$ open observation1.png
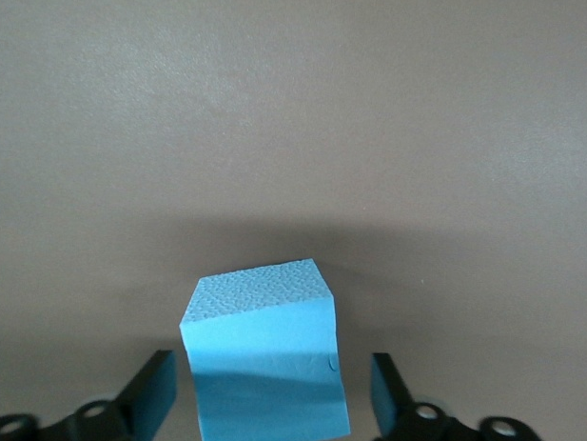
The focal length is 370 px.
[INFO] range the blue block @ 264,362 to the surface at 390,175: 112mm
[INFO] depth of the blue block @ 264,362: 139mm
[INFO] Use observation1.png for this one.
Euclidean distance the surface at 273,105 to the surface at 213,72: 32mm
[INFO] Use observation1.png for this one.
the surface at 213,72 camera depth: 178mm
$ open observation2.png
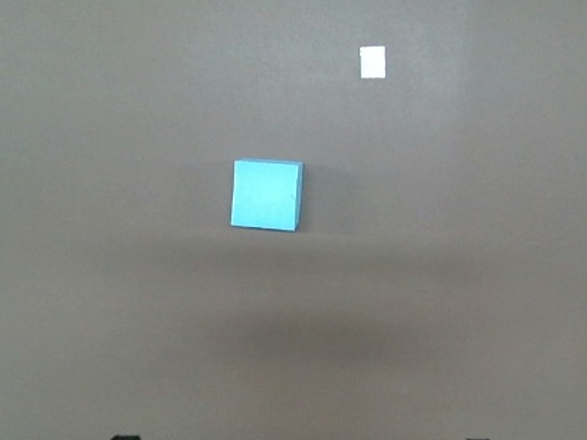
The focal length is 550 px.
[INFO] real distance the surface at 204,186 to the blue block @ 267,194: 93mm
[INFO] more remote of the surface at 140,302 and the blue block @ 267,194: the surface at 140,302
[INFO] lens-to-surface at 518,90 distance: 538mm
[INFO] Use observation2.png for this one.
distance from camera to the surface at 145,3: 559mm
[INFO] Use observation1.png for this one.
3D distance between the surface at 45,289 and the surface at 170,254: 65mm
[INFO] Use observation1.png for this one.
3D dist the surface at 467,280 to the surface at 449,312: 21mm
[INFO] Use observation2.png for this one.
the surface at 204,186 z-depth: 580mm
